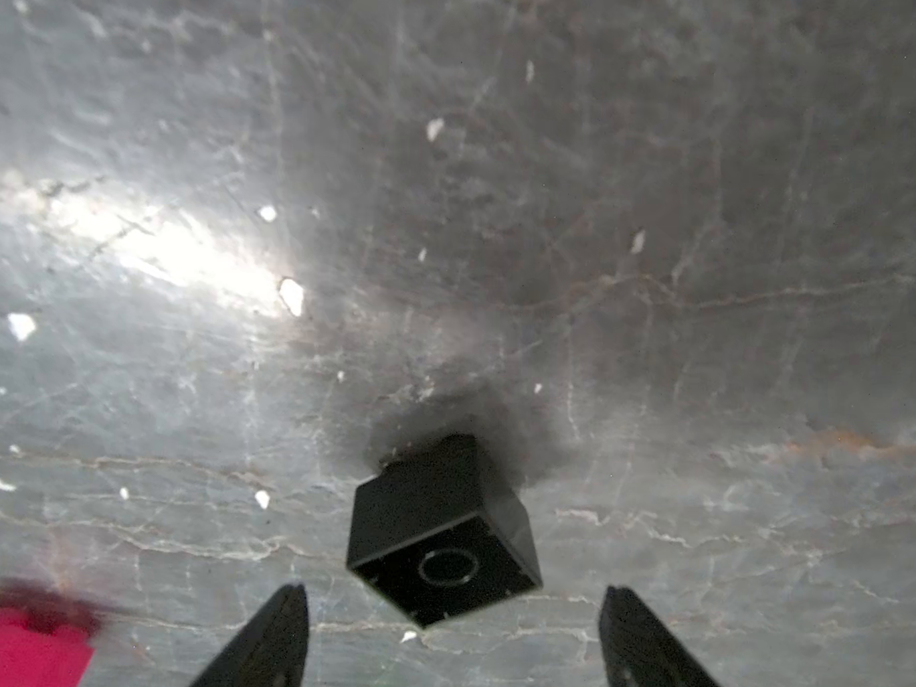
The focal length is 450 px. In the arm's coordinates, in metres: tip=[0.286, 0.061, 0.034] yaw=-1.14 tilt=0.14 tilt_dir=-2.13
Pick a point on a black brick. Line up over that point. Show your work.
Black brick: pixel (445, 531)
Spot straight below the gripper: (462, 576)
Offset right in the picture ≈ -0.004 m
Offset up in the picture ≈ 0.011 m
Picture right, in the arm's axes = (cos(yaw), sin(yaw)) = (cos(-1.14), sin(-1.14)) = (0.418, -0.909)
Picture up, in the arm's axes = (-sin(yaw), cos(yaw)) = (0.909, 0.418)
Move = offset right × picture right + offset up × picture up = -0.004 × (0.418, -0.909) + 0.011 × (0.909, 0.418) = (0.008, 0.008) m
New position = tip + move = (0.286, 0.061) + (0.008, 0.008) = (0.294, 0.069) m
Distance to move = √(0.008² + 0.008²) = 0.011 m
Lined up before the move (within 0.02 m)? 0.011 < 0.02, so yes
